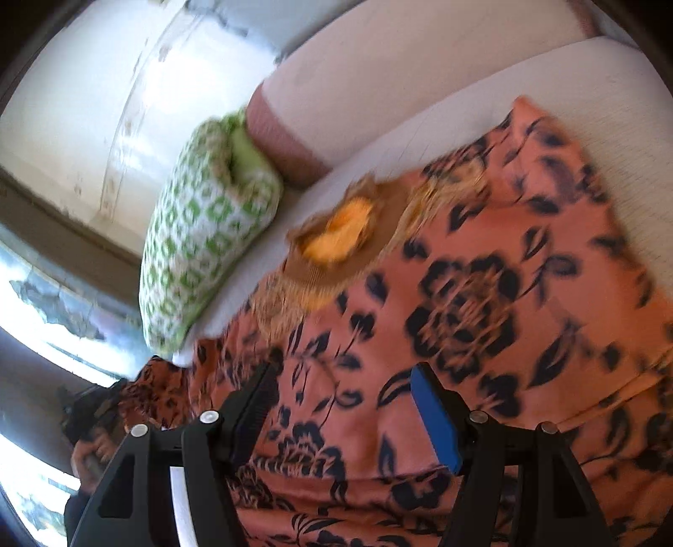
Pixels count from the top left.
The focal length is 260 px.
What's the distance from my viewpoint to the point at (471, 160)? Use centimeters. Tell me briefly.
Roughly 17 centimetres from the viewpoint.
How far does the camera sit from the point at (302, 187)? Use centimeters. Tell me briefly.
Estimated at 45 centimetres.
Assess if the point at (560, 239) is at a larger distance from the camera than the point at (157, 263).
No.
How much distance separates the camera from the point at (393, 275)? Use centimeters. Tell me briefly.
Estimated at 18 centimetres.
